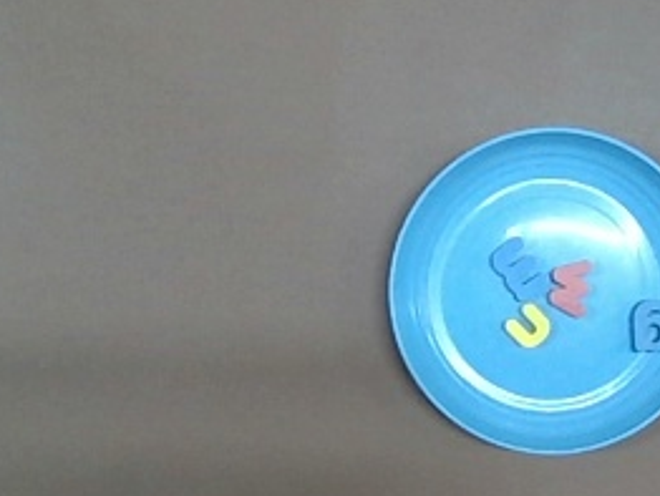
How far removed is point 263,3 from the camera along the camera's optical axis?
62.0 centimetres

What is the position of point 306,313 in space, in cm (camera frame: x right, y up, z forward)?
(-1.4, -4.1, 61.7)

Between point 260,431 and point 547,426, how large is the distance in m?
0.181

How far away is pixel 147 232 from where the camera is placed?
632mm

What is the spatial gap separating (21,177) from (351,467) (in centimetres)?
27.4

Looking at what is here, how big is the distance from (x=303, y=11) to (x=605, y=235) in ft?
0.758

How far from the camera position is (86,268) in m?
0.637

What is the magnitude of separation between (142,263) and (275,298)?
8.6 cm

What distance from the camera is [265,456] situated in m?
0.622

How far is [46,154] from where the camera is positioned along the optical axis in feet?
2.101

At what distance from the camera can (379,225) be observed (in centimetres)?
61.0

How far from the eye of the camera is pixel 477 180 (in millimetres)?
591

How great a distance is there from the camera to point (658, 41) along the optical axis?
0.584 m

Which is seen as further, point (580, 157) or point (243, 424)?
point (243, 424)

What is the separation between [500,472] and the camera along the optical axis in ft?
1.970

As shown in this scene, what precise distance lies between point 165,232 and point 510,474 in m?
0.264

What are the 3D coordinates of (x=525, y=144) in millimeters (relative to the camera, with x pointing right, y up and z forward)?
(118, 62, 580)

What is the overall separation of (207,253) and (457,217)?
0.516 feet

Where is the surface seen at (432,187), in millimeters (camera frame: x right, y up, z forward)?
(61, 36, 580)
